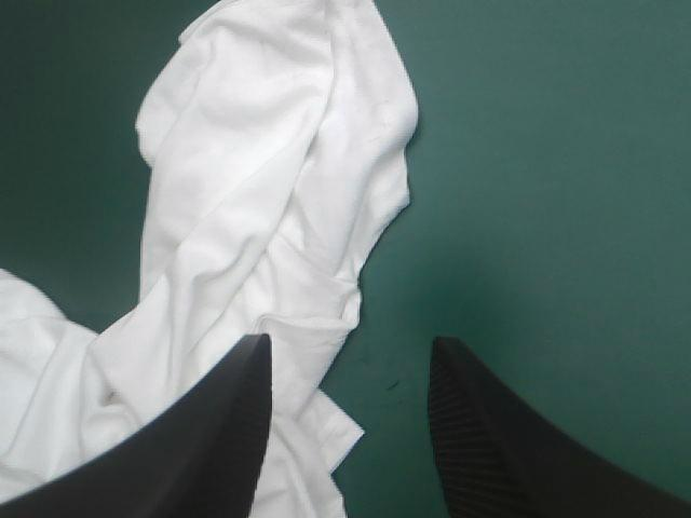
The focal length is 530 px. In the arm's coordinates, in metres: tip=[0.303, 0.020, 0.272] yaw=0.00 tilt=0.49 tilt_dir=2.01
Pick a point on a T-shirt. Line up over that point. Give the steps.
T-shirt: at (271, 195)
Spot straight below the gripper: (417, 317)
Offset right in the image ≈ -0.086 m
Offset up in the image ≈ 0.069 m
Image right, in the arm's axes = (cos(yaw), sin(yaw)) = (cos(0.00), sin(0.00)) = (1.000, 0.000)
Image up, in the arm's axes = (-sin(yaw), cos(yaw)) = (0.000, 1.000)
Move = offset right × image right + offset up × image up = -0.086 × (1.000, 0.000) + 0.069 × (0.000, 1.000) = (-0.086, 0.069) m
Goal = tip + move = (0.303, 0.020) + (-0.086, 0.069) = (0.217, 0.089) m
Length of the move = √((-0.086)² + 0.069²) = 0.110 m
Lined up already (within 0.02 m)? 0.110 ≥ 0.02, so no
